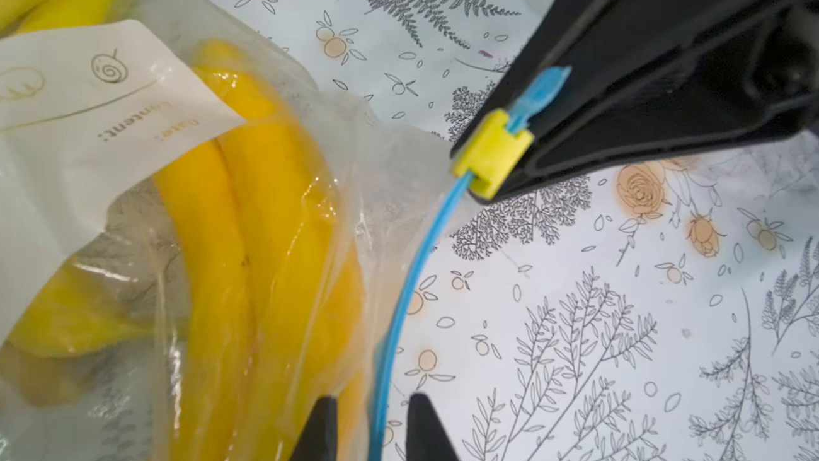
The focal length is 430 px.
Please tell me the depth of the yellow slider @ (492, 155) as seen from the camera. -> Roughly 8 centimeters.
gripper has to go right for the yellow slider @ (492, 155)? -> Yes.
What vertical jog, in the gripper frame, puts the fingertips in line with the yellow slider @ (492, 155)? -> Up by 5 centimeters.
